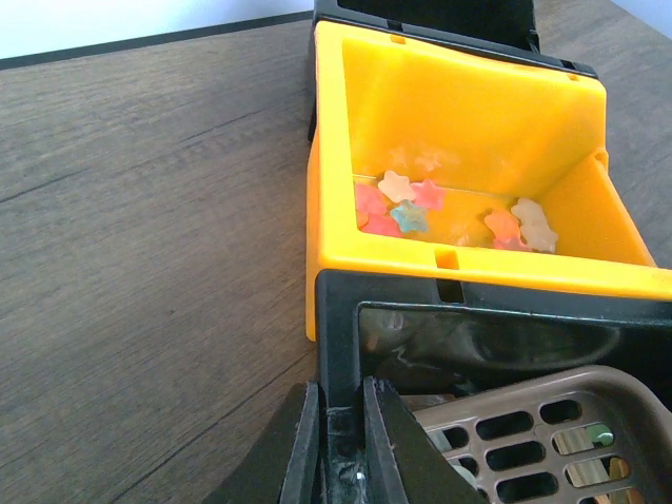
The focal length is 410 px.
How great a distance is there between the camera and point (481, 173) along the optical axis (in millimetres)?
232

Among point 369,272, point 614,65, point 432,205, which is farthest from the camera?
point 614,65

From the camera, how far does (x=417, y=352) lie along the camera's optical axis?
0.418ft

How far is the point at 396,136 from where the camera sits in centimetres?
21.1

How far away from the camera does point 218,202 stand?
0.21m

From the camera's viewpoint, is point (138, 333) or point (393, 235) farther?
point (393, 235)

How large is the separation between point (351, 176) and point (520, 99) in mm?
122

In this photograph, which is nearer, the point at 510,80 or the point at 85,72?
the point at 510,80

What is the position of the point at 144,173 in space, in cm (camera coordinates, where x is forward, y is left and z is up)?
(20.7, 9.6, 3.9)

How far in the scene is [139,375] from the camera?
15.4 centimetres

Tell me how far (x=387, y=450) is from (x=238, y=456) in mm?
104

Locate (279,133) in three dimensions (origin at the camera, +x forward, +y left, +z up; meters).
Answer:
(0.245, 0.033, 0.070)

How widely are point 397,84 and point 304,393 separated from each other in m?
0.15

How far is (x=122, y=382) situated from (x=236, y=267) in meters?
0.07

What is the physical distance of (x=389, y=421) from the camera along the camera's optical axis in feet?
0.23

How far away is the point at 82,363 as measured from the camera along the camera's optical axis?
0.499ft

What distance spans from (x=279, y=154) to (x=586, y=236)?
170 mm

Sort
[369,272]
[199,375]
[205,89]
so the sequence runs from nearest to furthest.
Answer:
1. [369,272]
2. [199,375]
3. [205,89]

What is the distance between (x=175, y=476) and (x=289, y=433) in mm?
97

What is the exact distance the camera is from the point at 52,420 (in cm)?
14.0

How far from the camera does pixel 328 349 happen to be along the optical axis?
0.09 m

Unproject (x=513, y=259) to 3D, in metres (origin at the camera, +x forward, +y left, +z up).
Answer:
(0.118, -0.051, -0.002)

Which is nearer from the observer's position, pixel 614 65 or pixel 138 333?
pixel 138 333
